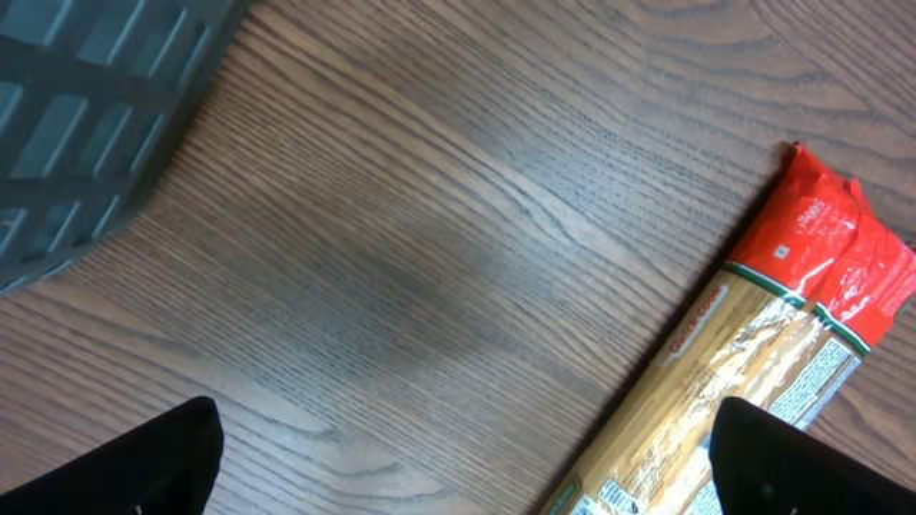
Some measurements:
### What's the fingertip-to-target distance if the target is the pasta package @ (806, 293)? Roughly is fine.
approx 21 centimetres

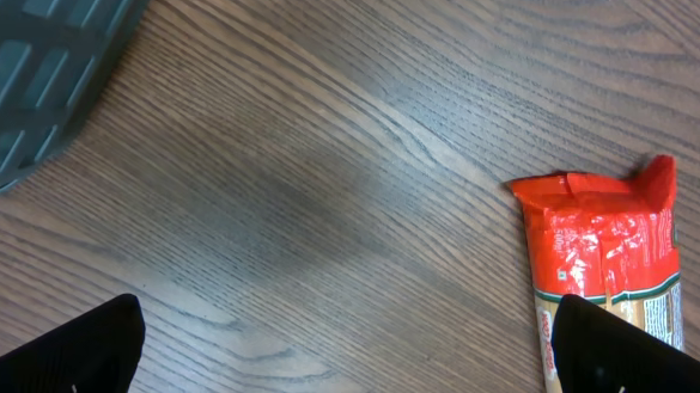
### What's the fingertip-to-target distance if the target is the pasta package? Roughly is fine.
approx 20 centimetres

